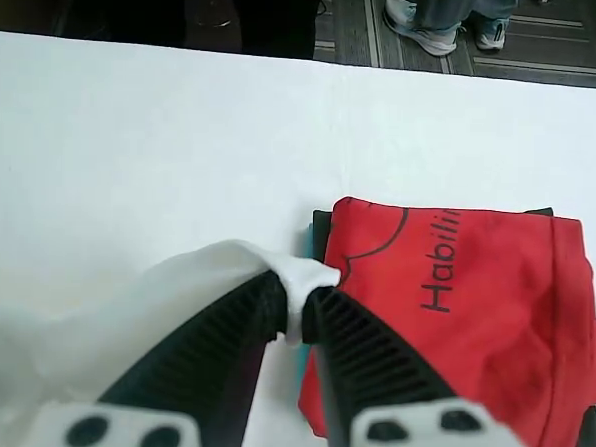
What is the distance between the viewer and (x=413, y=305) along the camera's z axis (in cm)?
26.4

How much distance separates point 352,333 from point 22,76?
0.401 metres

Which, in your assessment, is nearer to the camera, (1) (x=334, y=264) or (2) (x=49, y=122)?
(1) (x=334, y=264)

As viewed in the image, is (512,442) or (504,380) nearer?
(512,442)

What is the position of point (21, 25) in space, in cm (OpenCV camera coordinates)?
(-72.7, -52.1, 120.5)

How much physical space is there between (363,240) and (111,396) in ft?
0.705

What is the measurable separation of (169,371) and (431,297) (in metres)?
0.205

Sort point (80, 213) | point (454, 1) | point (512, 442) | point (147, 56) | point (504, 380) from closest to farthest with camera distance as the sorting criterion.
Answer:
1. point (512, 442)
2. point (504, 380)
3. point (80, 213)
4. point (147, 56)
5. point (454, 1)

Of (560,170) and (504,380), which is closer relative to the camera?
(504,380)

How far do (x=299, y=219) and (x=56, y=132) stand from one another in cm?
20.5

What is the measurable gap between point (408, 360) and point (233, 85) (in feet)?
1.155

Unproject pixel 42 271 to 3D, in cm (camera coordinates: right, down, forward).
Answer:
(-17.4, 3.3, 31.6)

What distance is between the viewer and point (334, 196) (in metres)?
0.361

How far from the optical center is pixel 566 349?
24.1cm

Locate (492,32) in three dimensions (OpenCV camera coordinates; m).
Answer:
(0.625, -0.614, 1.428)

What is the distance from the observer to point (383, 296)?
0.872ft

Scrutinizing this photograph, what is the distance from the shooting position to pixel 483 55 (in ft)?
4.748

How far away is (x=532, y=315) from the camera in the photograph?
0.841ft

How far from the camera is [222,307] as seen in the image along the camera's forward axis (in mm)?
115

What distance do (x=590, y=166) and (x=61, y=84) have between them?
464 mm

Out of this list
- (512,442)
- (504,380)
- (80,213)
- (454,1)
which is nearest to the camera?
(512,442)

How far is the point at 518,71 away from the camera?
1428 mm

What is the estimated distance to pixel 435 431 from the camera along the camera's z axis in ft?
0.240
